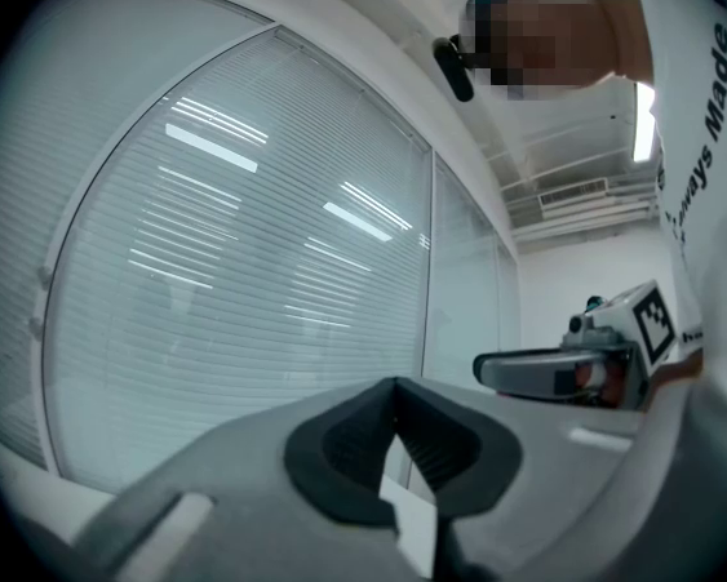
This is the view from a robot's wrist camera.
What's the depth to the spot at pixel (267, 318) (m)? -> Estimated at 0.562 m.
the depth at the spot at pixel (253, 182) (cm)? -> It's roughly 55.3 cm from the lens.
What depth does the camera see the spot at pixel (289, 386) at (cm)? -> About 57.7 cm.
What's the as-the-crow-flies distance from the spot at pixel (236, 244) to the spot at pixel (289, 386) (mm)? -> About 464 mm.
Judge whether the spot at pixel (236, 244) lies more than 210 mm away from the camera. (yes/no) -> yes
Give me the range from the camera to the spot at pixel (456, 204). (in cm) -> Looks like 142.8 cm.
